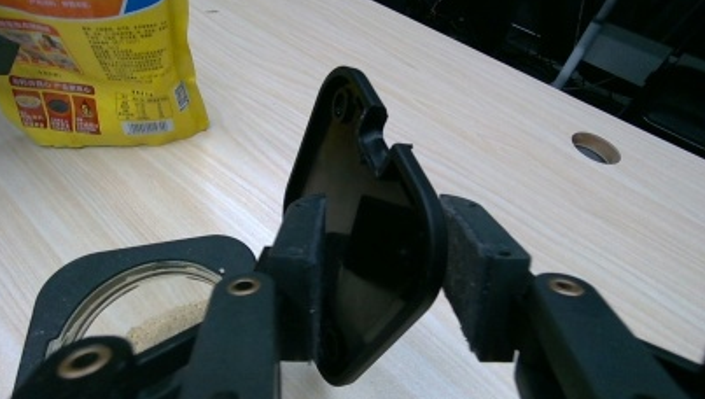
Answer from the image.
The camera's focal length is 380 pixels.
The distance between the camera and the pouch located at 102,63 comes out to 24.0cm.
The surface at 91,41 is at a depth of 22.7cm.
The camera sees the surface at 417,30 at a depth of 51.0cm.
The surface at 529,97 lies at roughly 43.7cm from the camera.
The surface at 226,377 is at a depth of 5.0cm.
Out of the surface at 644,263 and the surface at 537,300, the one further from the camera is the surface at 644,263.
The surface at 18,48 sits 22.4cm from the camera.
